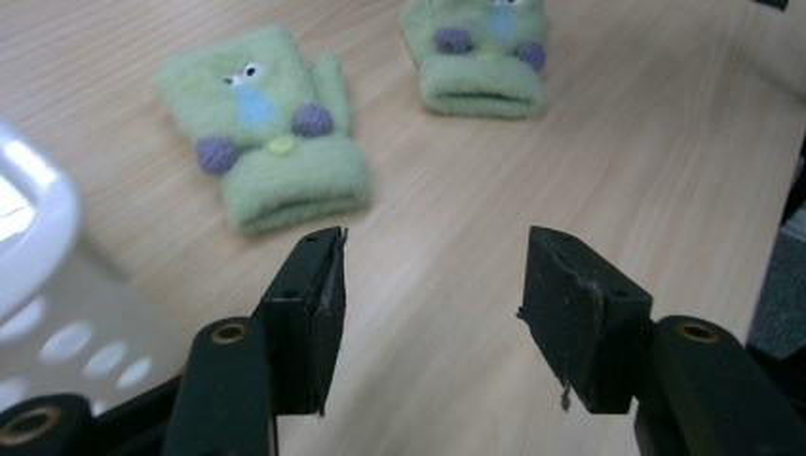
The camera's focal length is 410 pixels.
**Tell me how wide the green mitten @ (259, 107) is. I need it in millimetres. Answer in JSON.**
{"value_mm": 74}

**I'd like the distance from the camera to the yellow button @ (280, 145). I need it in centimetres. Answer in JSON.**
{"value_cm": 17.4}

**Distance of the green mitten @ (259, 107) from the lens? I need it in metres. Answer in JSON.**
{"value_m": 0.180}

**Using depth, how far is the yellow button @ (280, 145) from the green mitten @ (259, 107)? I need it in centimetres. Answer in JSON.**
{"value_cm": 2.2}

